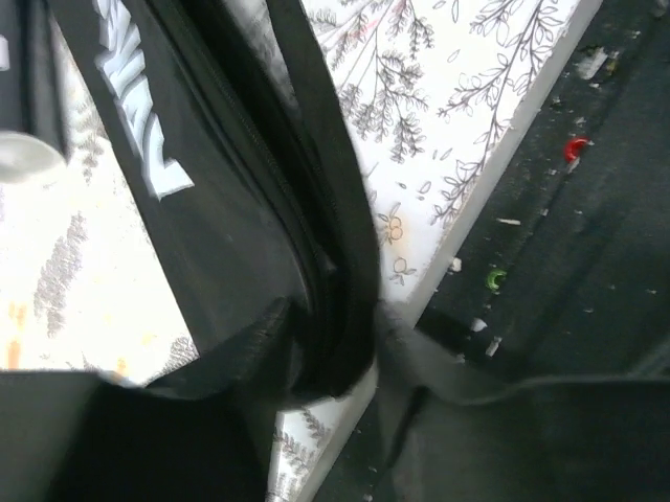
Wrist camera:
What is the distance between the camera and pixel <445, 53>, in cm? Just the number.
15
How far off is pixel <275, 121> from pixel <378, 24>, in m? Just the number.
0.06
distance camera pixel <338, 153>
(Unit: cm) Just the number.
17
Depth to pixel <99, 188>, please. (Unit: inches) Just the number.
13
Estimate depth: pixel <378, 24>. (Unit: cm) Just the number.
17
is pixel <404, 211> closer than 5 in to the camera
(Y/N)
N.
